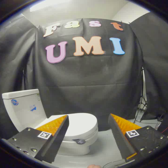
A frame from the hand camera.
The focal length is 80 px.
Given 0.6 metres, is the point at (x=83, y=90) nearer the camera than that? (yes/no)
No
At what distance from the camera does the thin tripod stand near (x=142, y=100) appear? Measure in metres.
About 0.908 metres
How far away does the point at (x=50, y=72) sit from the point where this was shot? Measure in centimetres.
About 89.4 centimetres
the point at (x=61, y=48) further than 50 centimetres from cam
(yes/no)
Yes
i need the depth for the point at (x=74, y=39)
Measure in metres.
About 0.848 metres
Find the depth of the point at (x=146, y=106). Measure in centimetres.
About 84.3 centimetres
